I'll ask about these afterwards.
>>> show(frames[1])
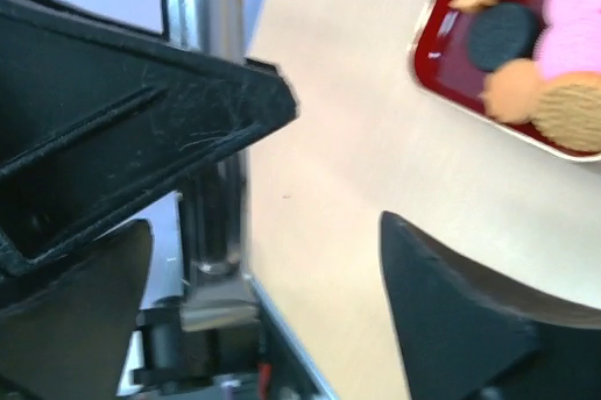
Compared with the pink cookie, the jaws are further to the left in the image.
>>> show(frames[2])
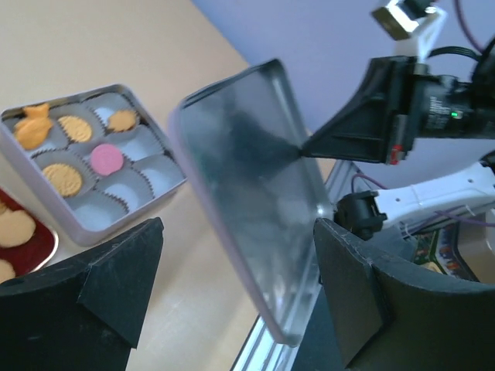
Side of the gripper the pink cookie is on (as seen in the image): left
